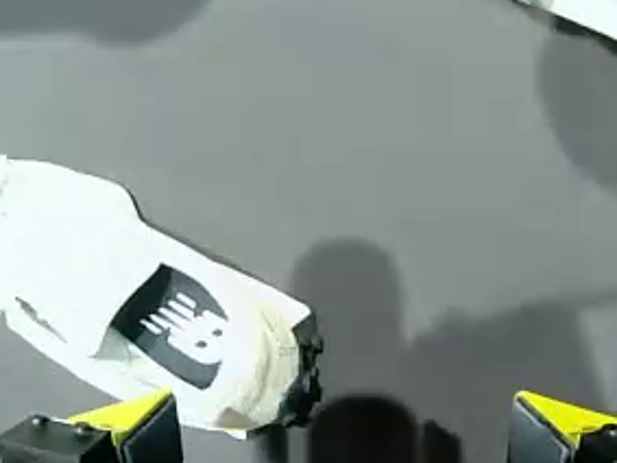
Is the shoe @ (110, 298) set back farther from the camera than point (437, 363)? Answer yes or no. No.
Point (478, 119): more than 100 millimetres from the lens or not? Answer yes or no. Yes.
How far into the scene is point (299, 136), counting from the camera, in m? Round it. 0.32 metres.
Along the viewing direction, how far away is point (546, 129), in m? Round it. 0.31 metres.
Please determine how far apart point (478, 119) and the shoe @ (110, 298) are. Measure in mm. 267 millimetres.
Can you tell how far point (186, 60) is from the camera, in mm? 338 millimetres.
